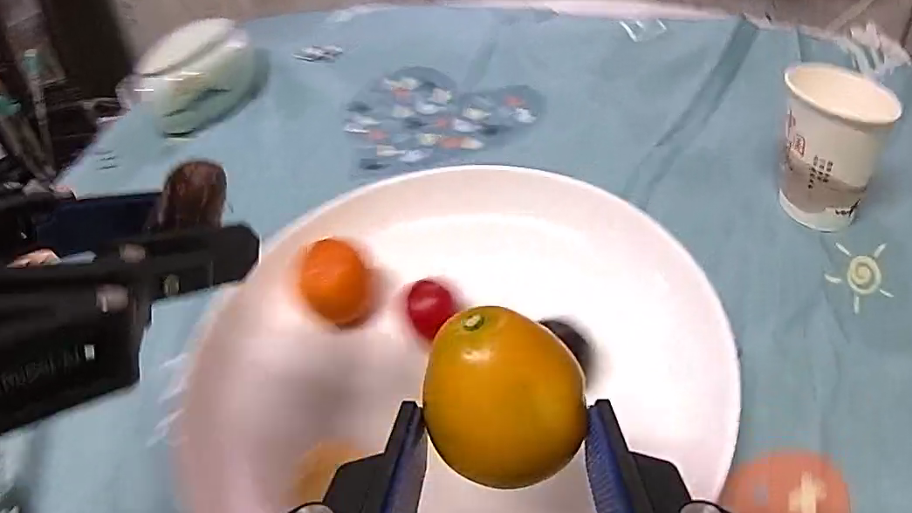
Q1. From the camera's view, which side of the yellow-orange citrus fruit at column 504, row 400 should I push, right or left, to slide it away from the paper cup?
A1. right

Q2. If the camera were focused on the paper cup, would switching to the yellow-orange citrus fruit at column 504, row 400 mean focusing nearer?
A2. yes

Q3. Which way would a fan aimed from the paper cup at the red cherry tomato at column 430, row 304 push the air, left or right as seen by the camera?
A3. left

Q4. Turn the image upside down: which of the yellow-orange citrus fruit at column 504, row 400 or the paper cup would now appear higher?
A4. the yellow-orange citrus fruit

